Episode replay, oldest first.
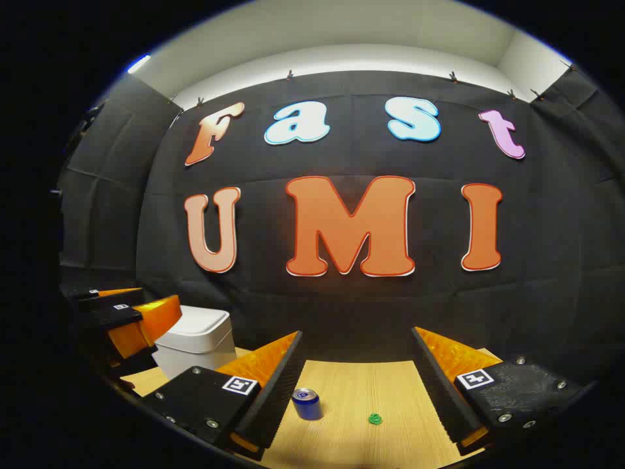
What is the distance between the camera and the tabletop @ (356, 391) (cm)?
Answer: About 43.4 centimetres.
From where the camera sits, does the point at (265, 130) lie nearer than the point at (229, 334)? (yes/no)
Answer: No.
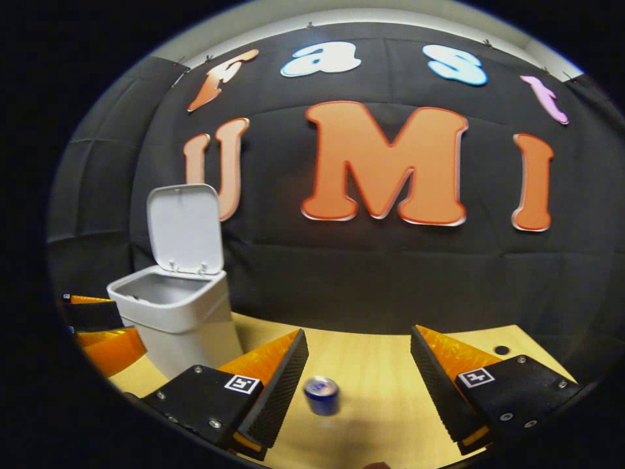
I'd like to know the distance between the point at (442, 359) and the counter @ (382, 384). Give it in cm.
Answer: About 45.9 centimetres.
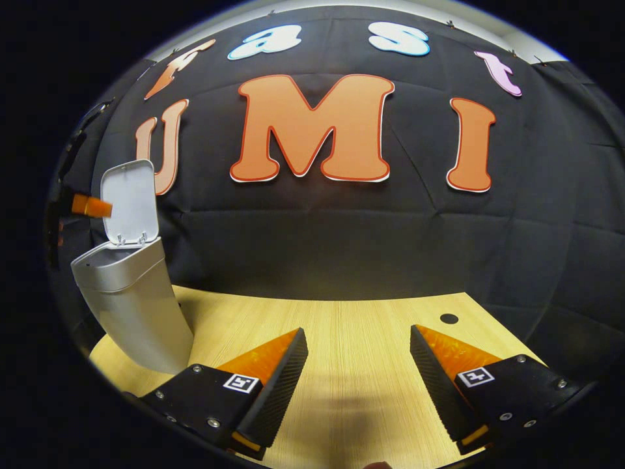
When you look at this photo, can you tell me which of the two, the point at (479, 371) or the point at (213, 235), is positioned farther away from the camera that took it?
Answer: The point at (213, 235).
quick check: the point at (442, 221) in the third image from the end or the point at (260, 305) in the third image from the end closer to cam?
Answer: The point at (442, 221) in the third image from the end.
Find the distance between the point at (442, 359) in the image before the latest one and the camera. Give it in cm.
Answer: About 7.4 centimetres.
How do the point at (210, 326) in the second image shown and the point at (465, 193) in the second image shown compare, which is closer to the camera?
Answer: The point at (210, 326) in the second image shown.
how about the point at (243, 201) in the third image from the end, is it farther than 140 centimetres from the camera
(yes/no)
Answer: No.
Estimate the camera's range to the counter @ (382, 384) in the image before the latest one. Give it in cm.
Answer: About 36.6 centimetres.
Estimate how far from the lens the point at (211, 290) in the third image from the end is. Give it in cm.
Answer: About 69.5 centimetres.
